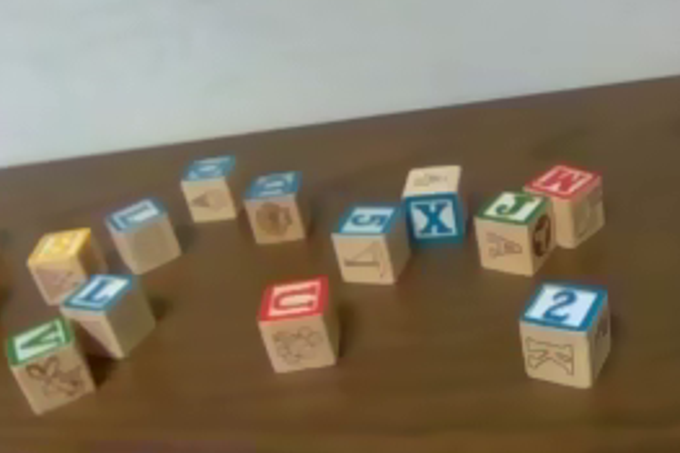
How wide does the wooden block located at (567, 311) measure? About 3.5 cm.
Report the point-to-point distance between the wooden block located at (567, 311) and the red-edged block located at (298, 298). About 12.3 cm.
